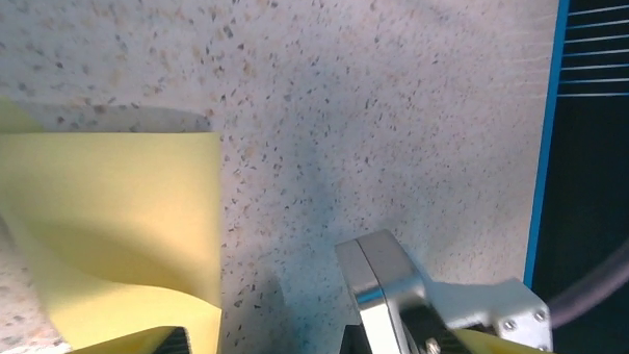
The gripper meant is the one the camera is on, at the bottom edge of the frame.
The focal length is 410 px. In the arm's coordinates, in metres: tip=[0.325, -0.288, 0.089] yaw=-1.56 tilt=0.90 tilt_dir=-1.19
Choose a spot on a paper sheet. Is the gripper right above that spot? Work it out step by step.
Paper sheet: at (112, 215)
Spot straight below the gripper: (146, 267)
Error right in the image ≈ -0.010 m
Error up in the image ≈ 0.021 m
Image right, in the arm's axes = (cos(yaw), sin(yaw)) = (cos(-1.56), sin(-1.56)) = (0.011, -1.000)
Image up, in the arm's axes = (-sin(yaw), cos(yaw)) = (1.000, 0.011)
Move = error right × image right + error up × image up = -0.010 × (0.011, -1.000) + 0.021 × (1.000, 0.011) = (0.021, 0.010) m
Target = tip + move = (0.325, -0.288) + (0.021, 0.010) = (0.346, -0.278) m
Distance to move = √(0.021² + 0.010²) = 0.023 m
Lined up (within 0.02 m)? 0.023 ≥ 0.02, so no
